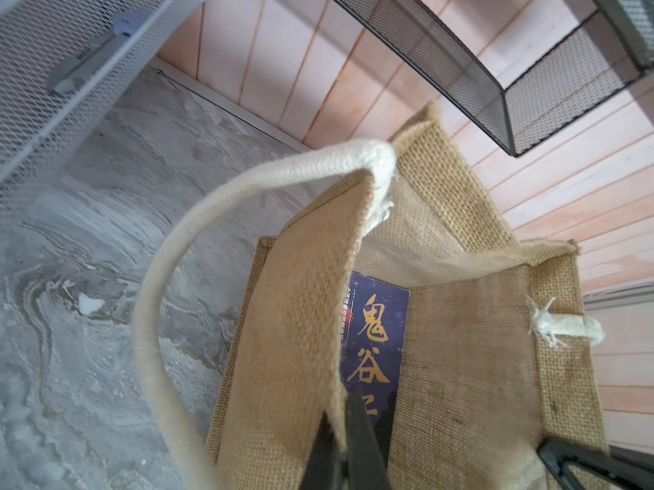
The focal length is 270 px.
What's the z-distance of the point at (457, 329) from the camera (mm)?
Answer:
The distance from the camera to the point at (457, 329) is 222 mm.
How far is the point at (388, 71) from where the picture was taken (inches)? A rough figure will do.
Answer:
The point at (388, 71) sits 15 in from the camera.
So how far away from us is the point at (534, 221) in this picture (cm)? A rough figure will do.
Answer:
From where the picture was taken, the point at (534, 221) is about 56 cm away.
